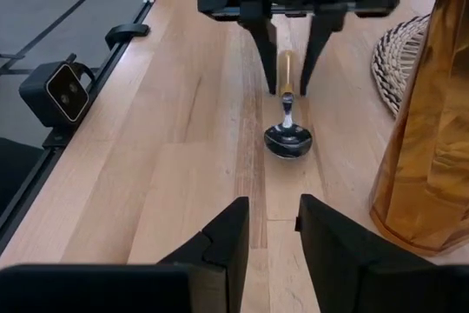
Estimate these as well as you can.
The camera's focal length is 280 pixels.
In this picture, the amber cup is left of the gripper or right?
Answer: Right
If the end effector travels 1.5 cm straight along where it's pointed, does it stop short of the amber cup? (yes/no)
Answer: Yes
